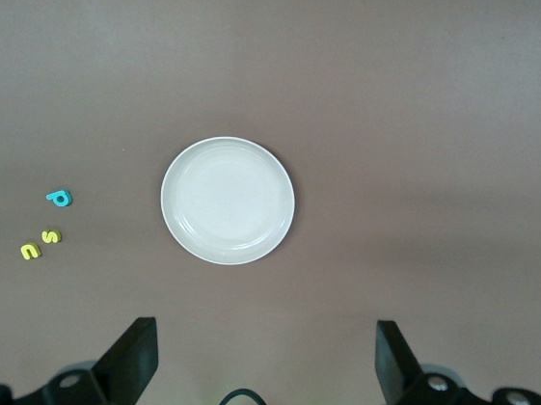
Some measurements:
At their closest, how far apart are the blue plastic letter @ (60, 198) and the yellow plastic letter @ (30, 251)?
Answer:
Roughly 8 centimetres
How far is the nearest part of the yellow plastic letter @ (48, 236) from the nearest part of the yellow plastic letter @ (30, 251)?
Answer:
Roughly 2 centimetres
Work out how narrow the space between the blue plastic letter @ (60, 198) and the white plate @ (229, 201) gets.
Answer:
Roughly 15 centimetres
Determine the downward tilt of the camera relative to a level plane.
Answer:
Roughly 74 degrees
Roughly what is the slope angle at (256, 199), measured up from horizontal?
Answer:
Roughly 1 degree
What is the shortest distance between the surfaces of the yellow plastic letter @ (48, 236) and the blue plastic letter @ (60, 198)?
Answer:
Roughly 4 centimetres
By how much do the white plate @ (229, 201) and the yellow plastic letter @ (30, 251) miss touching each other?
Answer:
Roughly 22 centimetres
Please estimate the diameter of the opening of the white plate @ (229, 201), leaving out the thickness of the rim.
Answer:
Roughly 19 centimetres
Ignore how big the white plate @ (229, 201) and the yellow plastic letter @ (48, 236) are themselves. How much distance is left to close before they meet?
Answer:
Roughly 18 centimetres
